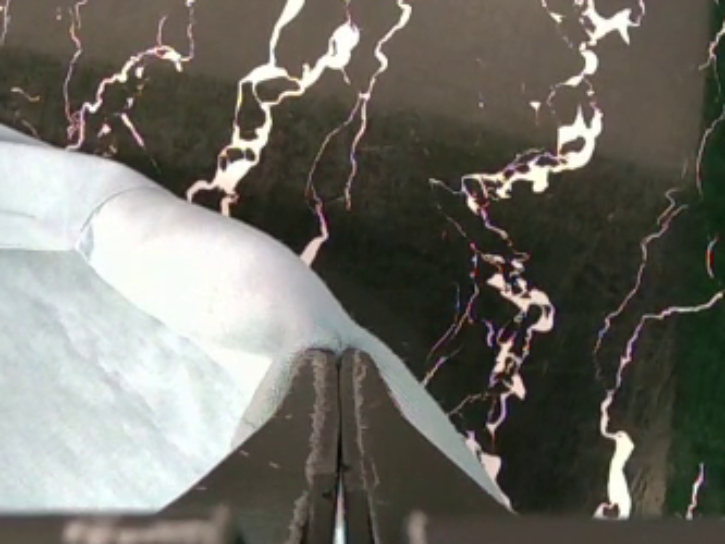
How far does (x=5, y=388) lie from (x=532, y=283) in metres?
0.22

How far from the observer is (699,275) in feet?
1.13

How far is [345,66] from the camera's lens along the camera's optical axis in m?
0.36

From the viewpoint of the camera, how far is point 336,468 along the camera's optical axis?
0.313 feet

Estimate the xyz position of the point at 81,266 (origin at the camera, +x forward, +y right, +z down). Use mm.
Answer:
(351, -117, -2)

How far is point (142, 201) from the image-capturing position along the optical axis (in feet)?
1.06

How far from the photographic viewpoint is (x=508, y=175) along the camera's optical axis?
35.3cm

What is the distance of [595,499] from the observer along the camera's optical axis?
0.34m

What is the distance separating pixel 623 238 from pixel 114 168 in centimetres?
20.7

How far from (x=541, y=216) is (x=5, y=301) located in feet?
0.74

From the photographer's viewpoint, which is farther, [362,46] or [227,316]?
[362,46]

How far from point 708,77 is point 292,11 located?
6.92 inches

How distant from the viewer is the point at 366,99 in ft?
1.18

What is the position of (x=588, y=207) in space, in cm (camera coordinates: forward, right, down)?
(35.0, 9.2, -2.6)

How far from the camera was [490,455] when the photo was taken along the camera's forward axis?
34.6cm

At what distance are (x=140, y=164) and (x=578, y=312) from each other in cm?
19.5

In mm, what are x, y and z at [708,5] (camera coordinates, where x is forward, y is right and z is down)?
(351, 143, -110)

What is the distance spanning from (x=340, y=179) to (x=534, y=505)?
0.15m

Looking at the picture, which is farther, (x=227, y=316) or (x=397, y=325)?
(x=397, y=325)

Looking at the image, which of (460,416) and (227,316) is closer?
(227,316)

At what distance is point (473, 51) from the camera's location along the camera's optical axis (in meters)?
0.36
